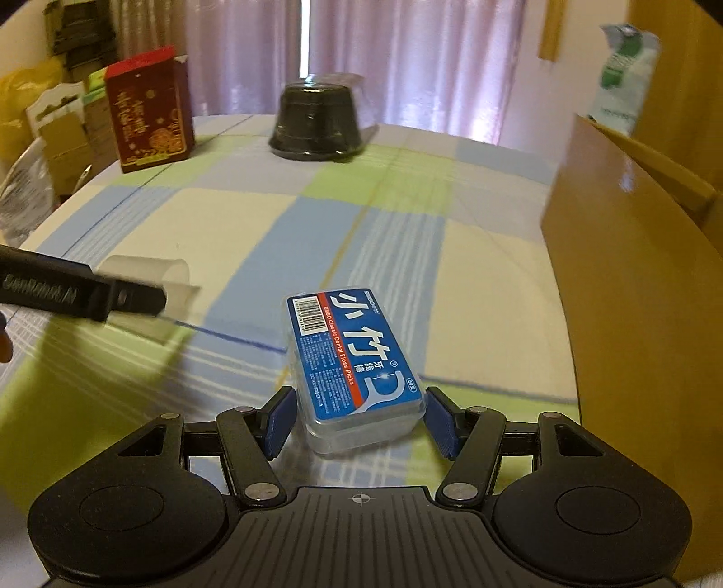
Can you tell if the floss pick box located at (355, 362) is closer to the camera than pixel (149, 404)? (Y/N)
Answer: Y
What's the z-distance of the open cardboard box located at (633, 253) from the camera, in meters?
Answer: 0.14
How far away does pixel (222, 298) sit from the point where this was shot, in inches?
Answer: 9
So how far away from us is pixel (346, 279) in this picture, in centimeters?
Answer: 24
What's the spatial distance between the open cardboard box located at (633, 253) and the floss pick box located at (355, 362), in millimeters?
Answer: 160
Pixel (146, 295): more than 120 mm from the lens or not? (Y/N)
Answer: Y
